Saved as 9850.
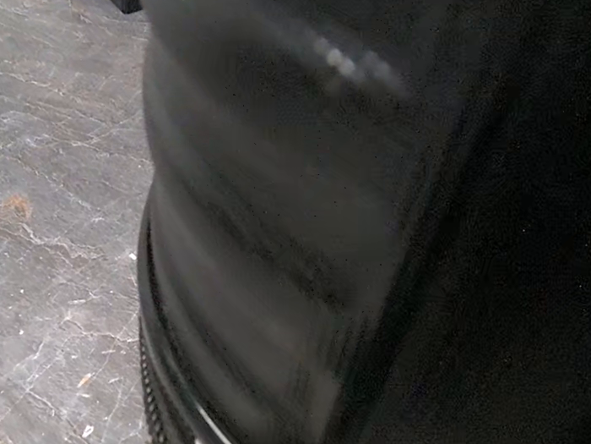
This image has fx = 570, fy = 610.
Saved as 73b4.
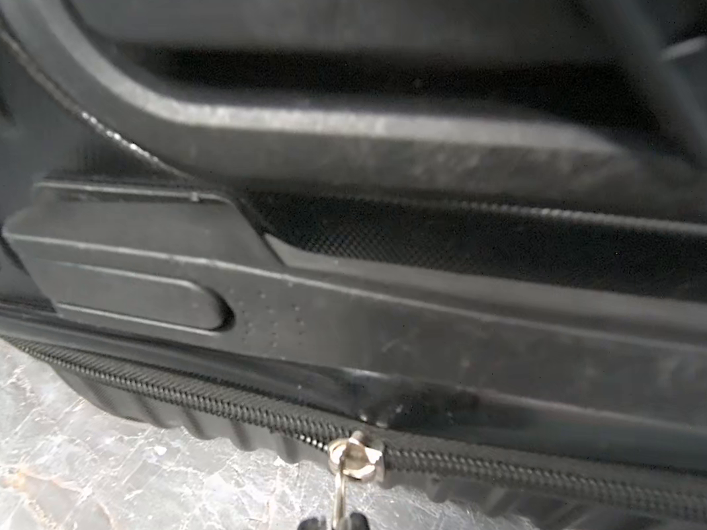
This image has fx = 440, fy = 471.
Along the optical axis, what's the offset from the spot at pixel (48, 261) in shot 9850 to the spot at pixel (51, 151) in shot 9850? About 5.8 cm.
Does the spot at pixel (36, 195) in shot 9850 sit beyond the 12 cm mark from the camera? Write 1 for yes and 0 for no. 1
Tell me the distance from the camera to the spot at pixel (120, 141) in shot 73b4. About 6.2 cm.
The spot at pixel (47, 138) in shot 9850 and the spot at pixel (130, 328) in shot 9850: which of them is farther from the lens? The spot at pixel (47, 138) in shot 9850.
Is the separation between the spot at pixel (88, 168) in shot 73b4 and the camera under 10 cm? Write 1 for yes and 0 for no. 1
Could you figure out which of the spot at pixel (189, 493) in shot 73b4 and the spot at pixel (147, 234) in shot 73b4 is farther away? The spot at pixel (189, 493) in shot 73b4.
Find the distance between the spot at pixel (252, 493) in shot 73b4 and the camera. About 19.4 cm.
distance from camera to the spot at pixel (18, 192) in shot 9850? About 28.8 cm.
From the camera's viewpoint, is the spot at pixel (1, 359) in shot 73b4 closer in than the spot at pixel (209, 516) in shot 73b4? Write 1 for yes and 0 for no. 0
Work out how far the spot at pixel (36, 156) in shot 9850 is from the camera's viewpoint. About 31.1 cm.
